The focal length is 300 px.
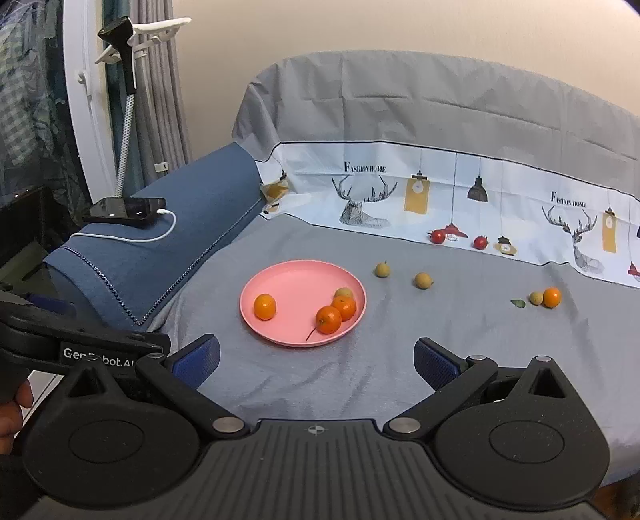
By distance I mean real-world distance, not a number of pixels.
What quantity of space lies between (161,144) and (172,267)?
74.0cm

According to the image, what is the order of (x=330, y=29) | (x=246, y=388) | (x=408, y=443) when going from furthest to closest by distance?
(x=330, y=29), (x=246, y=388), (x=408, y=443)

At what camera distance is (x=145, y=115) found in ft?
2.520

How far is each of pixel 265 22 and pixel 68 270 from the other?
0.982m

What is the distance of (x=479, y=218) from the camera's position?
683mm

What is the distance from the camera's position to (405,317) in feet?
1.515

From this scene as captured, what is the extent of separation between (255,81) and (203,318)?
68.3cm

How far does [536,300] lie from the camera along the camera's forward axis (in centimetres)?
45.0

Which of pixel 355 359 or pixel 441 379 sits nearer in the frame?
pixel 441 379

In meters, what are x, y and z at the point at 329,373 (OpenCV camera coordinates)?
(0.016, 0.139, 0.380)

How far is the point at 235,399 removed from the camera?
348 mm

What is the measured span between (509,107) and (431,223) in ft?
1.353

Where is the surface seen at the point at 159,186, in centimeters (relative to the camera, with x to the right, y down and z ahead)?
(-33.4, -17.3, 55.5)

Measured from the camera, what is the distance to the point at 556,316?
42.0 cm

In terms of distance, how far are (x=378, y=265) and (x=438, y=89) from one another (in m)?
0.511

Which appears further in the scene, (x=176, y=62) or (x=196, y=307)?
(x=176, y=62)

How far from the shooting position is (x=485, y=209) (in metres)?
0.691

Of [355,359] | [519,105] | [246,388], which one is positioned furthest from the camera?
[519,105]

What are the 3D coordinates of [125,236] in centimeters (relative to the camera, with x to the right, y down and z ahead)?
(-30.0, -5.0, 39.9)

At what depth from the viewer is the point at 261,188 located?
775 mm

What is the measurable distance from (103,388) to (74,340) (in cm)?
6.0

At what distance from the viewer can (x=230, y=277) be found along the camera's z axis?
0.540 meters

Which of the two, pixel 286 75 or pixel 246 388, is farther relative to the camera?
pixel 286 75
